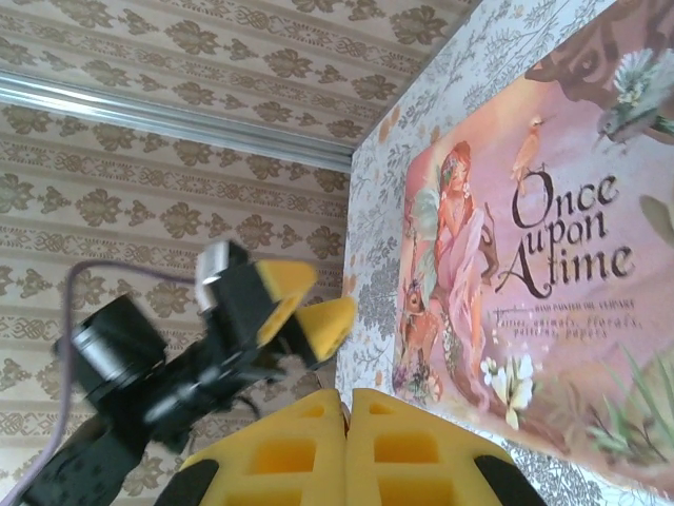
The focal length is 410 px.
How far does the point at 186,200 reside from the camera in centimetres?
75.6

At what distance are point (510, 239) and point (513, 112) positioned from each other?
0.067 meters

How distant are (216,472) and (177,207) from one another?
75.2 cm

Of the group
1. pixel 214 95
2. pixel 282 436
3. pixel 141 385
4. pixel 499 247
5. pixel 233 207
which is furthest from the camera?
pixel 233 207

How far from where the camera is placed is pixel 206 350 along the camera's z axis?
33.1 cm

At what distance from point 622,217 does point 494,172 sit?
3.22 inches

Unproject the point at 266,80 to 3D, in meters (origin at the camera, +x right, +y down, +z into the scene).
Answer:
(-0.116, -0.272, 0.648)

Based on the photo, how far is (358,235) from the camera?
2.241 ft

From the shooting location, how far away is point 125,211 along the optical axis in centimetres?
72.1

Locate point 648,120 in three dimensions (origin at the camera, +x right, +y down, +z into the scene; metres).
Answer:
(0.107, -0.046, 0.142)

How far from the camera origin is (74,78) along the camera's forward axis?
674 mm

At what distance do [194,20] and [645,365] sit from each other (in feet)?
1.970

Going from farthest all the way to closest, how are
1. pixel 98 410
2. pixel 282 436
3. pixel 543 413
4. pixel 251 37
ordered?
pixel 251 37
pixel 98 410
pixel 543 413
pixel 282 436

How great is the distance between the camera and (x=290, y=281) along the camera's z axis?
288 millimetres

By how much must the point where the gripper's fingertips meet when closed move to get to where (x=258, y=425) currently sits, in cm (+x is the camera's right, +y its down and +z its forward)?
(-1.6, -0.4, -1.9)

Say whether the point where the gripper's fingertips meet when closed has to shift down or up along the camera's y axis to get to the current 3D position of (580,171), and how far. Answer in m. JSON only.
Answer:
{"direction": "up", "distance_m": 0.069}

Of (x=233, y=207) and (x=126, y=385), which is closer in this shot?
(x=126, y=385)

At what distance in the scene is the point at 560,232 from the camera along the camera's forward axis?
0.172 metres

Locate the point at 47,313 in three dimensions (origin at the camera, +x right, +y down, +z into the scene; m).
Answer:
(-0.473, 0.098, 0.658)

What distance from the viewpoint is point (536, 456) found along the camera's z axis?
0.271 metres

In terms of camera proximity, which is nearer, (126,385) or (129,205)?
(126,385)

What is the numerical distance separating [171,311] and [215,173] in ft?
0.878

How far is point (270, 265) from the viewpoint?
11.36 inches

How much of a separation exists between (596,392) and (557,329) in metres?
0.028

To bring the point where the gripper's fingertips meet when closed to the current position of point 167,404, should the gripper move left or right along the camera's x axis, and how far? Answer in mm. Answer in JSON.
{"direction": "left", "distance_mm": 141}

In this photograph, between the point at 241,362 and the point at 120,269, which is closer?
the point at 241,362

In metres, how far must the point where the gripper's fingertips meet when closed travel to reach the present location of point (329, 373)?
0.713
